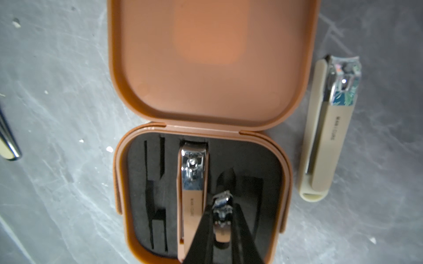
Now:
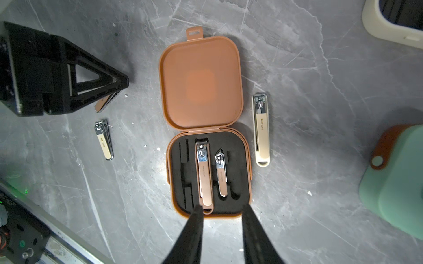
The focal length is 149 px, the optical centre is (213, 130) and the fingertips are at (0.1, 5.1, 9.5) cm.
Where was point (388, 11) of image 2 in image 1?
out of view
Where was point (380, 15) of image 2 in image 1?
out of view
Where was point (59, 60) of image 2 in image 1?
out of view
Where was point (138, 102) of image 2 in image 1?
[50, 44]
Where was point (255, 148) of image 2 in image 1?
[306, 168]
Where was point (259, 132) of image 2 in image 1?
[325, 143]
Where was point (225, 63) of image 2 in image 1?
out of view
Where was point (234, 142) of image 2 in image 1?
[264, 163]
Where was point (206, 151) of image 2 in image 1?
[202, 168]
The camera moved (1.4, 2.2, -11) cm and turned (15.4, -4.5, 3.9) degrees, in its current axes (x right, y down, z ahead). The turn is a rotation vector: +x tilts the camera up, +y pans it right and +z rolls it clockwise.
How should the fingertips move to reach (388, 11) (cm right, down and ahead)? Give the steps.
Match in image 1: out of view, so can't triangulate
Estimated depth ≈ 15.9 cm
Right of the camera ≈ 18.8 cm
Down from the camera ≈ -12.0 cm
Offset = (right, down, depth) - fingertips = (18.8, -12.0, 15.9) - (0.1, 5.1, 9.5) = (18.7, -17.1, 6.4) cm
Would closing now pinch that exact spot? no
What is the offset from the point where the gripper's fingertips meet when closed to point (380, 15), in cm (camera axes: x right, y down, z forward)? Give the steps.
Match in image 1: out of view, so can't triangulate
Estimated depth ≈ 16.0 cm
Right of the camera ≈ 18.1 cm
Down from the camera ≈ -11.6 cm
Offset = (right, down, depth) - fingertips = (18.1, -11.6, 16.0) - (0.1, 5.1, 9.5) = (18.0, -16.7, 6.5) cm
Would closing now pinch that exact spot? no
